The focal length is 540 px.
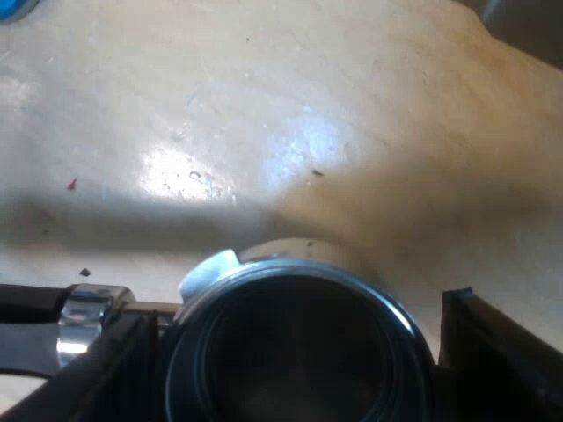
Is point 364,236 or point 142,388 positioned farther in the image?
point 364,236

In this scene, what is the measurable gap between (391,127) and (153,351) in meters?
0.119

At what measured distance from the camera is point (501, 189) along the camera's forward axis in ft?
0.611

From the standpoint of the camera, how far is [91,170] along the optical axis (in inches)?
8.29

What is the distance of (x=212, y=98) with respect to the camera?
7.74 inches

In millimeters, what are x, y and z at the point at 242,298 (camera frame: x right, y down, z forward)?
(-11, 17, 121)

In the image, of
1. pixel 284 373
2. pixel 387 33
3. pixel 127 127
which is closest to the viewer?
pixel 284 373

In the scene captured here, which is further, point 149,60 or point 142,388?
point 149,60

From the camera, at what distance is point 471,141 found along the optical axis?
18.5cm

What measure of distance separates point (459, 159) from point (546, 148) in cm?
2.8

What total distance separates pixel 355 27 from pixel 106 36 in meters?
0.090

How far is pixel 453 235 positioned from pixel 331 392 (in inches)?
3.35

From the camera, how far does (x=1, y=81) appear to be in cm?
20.9

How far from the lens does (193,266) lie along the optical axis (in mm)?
212

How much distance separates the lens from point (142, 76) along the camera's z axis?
199 millimetres

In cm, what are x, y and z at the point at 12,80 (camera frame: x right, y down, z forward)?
(-10.6, -5.4, 20.8)

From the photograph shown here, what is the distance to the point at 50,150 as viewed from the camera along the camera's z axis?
0.212 m

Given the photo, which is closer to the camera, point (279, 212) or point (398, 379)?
point (398, 379)

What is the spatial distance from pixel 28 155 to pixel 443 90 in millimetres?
159

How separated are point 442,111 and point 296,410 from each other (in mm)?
110

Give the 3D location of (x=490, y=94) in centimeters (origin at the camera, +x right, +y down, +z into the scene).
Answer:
(6.7, -4.2, 18.0)

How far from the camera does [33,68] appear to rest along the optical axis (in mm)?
206

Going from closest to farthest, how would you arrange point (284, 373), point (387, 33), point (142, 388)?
point (142, 388), point (284, 373), point (387, 33)
